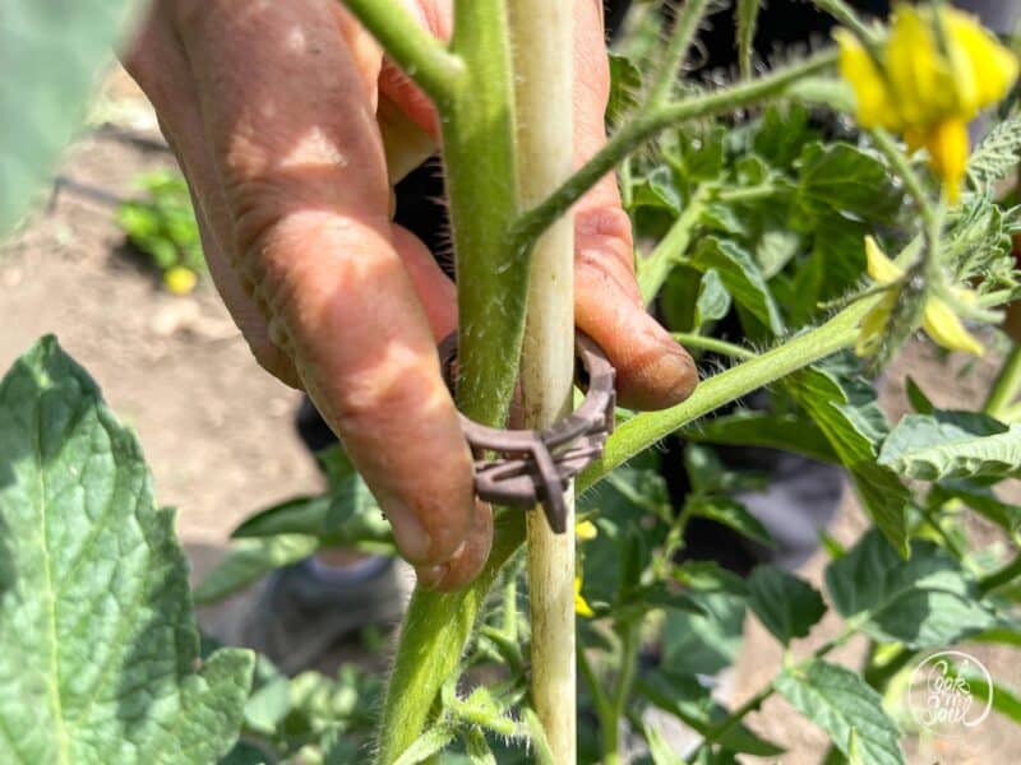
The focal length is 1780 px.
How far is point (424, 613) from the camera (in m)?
0.368
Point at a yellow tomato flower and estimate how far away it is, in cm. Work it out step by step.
Pixel: (931, 316)
Opposite edges: (869, 276), (984, 351)
Size in the image = √((984 − 869)² + (351 − 276)²) = 137 px
Actual size ≈ 2.3 cm
Distance from the camera = focal length × actual size ÷ size in the image = 1780 × 2.3 ÷ 137 = 29.9 cm
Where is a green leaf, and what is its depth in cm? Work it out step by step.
Pixel: (855, 445)
Opposite edges: (813, 367), (906, 553)
Size in the image = √((906 − 813)² + (553 − 367)²) = 208 px
Actual size ≈ 4.8 cm
Distance from the camera = focal length × actual size ÷ size in the image = 1780 × 4.8 ÷ 208 = 41.1 cm
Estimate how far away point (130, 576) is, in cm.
37.3
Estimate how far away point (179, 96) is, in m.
0.390
